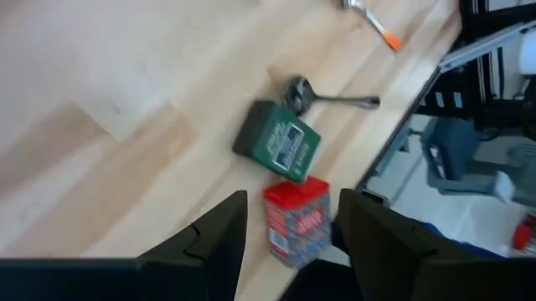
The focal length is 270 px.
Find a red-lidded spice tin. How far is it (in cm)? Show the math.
Position in the image: (298, 216)
Edges: (295, 183), (304, 265)
Size in pixels = √((304 - 295)² + (265 - 183)²) = 82 px
True size ≈ 9.0 cm
Distance from the camera = focal length · true size / size in pixels = 270 · 9.0 / 82 = 29.6 cm
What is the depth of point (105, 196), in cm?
20.7
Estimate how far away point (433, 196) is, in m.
2.660
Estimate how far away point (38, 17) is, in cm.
16.6
